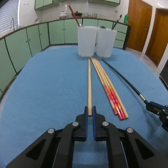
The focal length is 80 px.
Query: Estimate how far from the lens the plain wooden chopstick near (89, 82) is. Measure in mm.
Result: 193 mm
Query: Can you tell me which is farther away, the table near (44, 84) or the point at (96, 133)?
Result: the table near (44, 84)
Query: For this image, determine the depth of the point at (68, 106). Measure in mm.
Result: 156 mm
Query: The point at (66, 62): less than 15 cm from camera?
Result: no
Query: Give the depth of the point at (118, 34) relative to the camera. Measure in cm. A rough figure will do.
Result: 152 cm
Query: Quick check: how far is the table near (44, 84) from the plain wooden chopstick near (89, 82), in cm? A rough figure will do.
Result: 12 cm
